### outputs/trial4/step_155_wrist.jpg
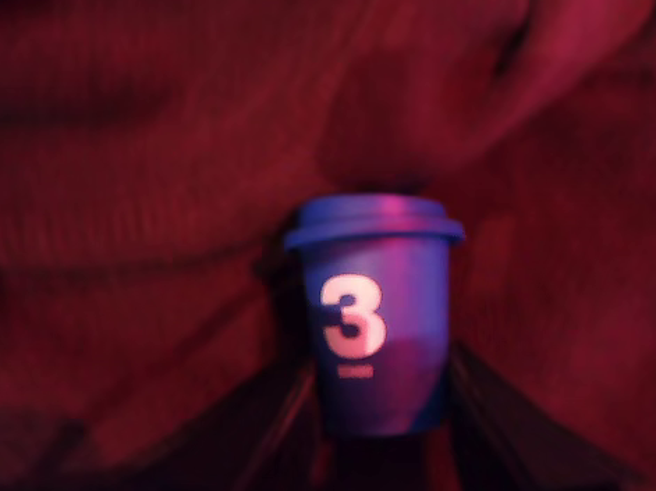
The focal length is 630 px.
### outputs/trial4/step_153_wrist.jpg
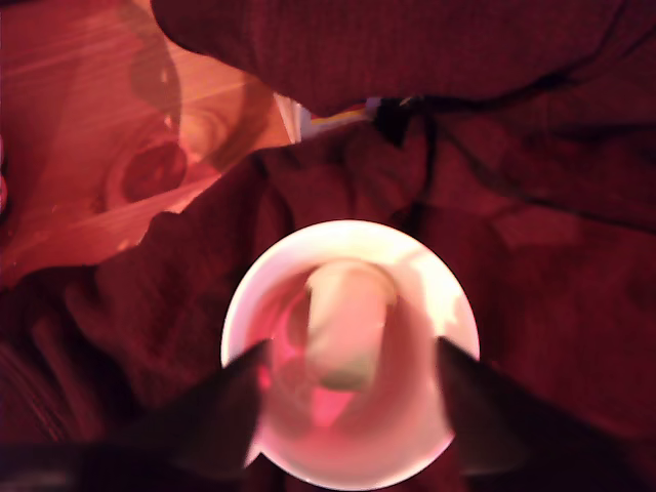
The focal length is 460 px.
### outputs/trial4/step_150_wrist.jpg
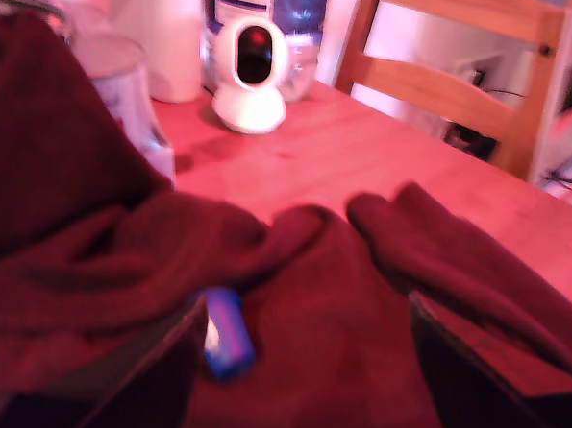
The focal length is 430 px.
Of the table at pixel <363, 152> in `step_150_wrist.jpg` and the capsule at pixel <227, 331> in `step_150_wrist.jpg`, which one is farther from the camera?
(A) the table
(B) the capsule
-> (A)
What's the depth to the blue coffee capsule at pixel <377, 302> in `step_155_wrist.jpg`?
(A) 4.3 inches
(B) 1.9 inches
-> (A)
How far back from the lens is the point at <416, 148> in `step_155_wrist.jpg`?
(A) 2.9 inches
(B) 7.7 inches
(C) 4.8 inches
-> (C)
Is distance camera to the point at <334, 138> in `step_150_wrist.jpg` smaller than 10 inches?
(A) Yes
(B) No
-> (B)
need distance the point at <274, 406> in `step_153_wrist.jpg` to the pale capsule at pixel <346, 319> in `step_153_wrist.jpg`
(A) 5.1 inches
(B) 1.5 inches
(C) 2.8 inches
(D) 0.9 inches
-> (B)
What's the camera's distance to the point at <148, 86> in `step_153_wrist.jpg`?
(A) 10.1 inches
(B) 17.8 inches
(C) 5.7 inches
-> (A)
